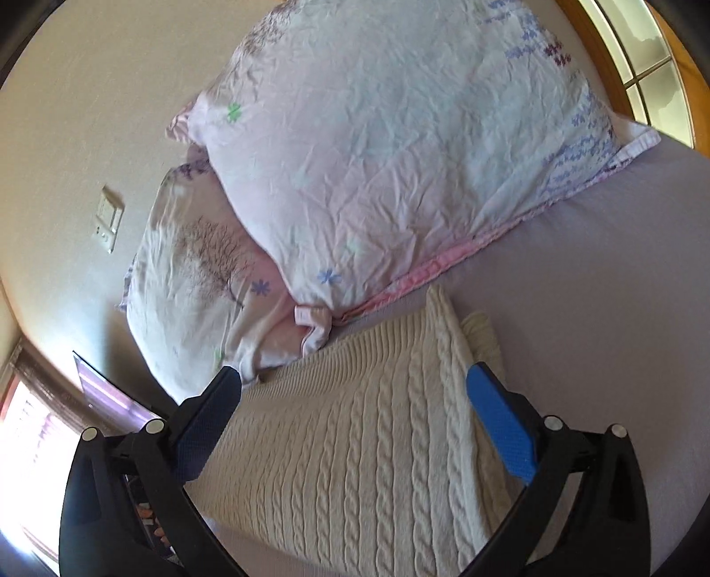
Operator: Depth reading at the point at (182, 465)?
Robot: 0.057 meters
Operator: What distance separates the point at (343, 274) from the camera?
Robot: 0.276 meters
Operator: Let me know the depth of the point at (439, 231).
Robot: 0.234 meters
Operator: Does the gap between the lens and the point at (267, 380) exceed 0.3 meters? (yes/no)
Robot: yes
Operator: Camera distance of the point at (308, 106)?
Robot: 0.186 meters
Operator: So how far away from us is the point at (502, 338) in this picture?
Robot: 0.180 meters
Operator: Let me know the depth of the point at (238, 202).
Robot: 0.287 meters
